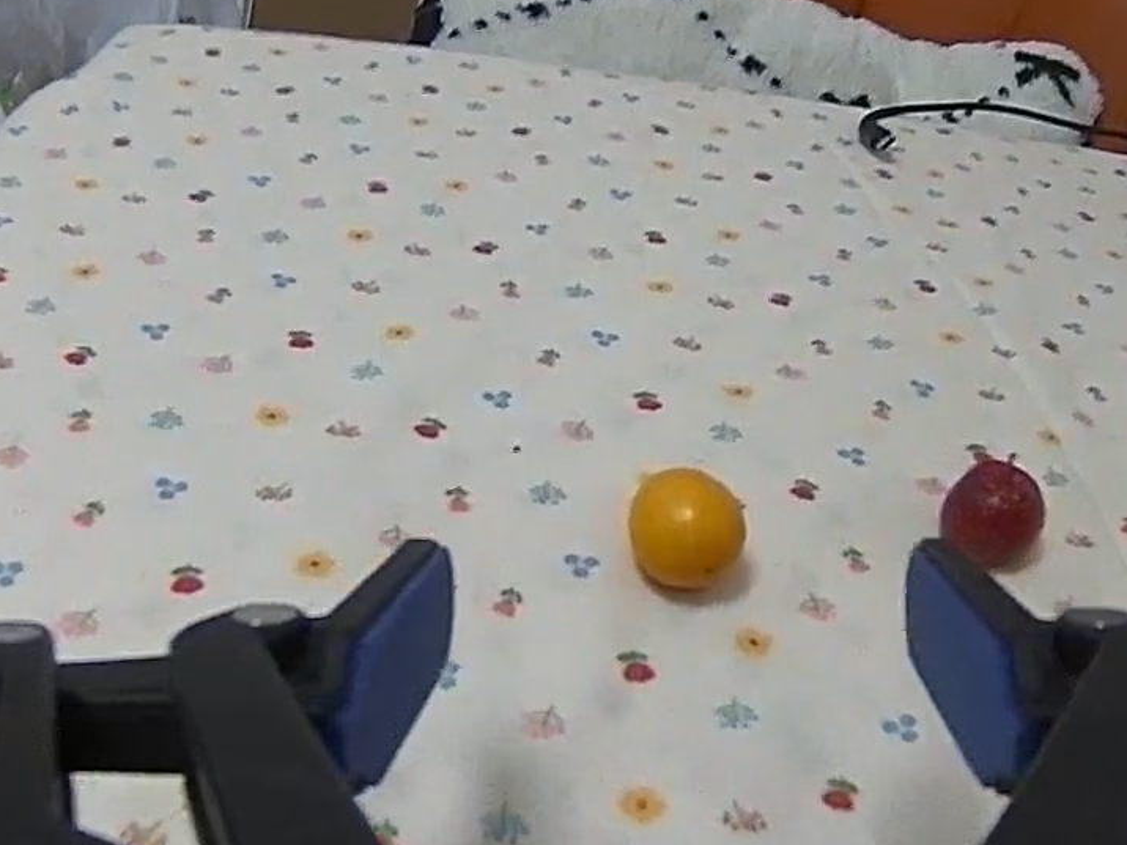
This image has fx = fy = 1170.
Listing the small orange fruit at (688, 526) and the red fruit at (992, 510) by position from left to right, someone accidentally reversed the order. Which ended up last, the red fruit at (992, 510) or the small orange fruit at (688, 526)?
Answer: the small orange fruit
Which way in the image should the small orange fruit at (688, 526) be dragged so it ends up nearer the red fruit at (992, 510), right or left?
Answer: right
